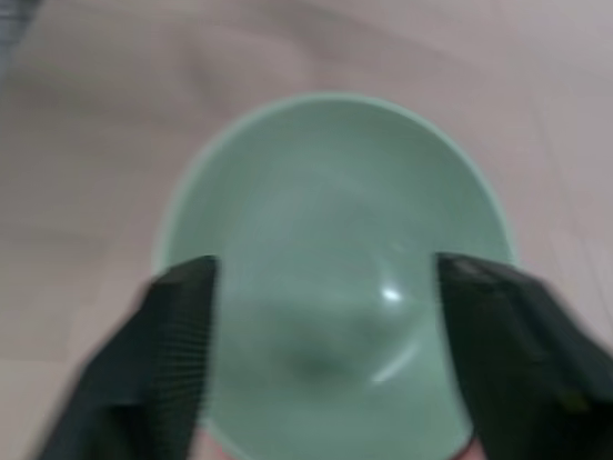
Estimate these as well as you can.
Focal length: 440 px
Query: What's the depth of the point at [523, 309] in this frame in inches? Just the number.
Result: 2.7
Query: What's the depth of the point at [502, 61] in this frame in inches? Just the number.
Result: 16.2
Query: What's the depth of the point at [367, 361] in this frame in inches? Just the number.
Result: 6.9
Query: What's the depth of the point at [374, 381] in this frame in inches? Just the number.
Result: 6.7
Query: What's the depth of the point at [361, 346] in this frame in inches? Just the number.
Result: 6.9
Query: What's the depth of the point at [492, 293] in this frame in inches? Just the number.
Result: 2.9
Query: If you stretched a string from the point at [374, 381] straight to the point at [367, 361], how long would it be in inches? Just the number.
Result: 0.3
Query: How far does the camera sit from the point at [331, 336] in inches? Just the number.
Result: 6.8
